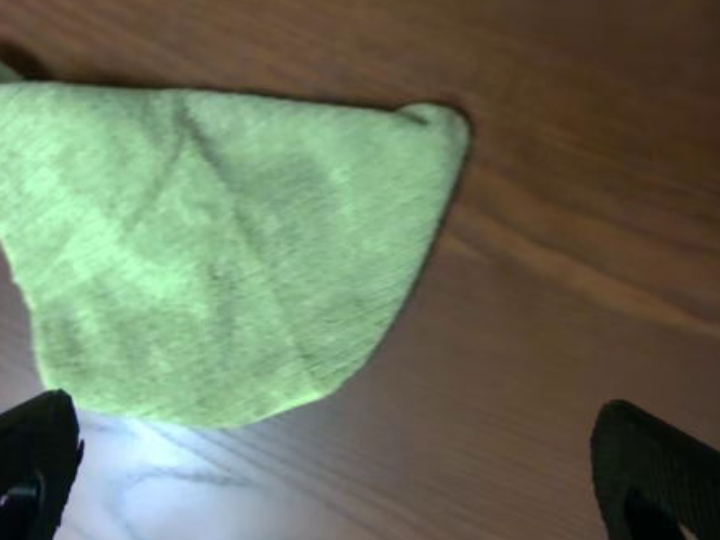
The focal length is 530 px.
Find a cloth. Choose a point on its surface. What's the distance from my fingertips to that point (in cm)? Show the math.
Where the fingertips would meet: at (329, 439), depth ≈ 9.5 cm
Cloth: at (213, 220), depth ≈ 30.7 cm
Ahead = object depth - fingertip depth = 30.7 - 9.5 = 21.2 cm
Right of the fingertips ≈ -6.7 cm
Down from the fingertips ≈ -4.9 cm
Distance = sqrt(ahead^2 + right^2 + down^2) = sqrt(21.2^2 + (-6.7)^2 + (-4.9)^2) = 22.8 cm
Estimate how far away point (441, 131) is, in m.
0.29
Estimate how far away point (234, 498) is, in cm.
32.4
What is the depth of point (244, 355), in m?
0.31
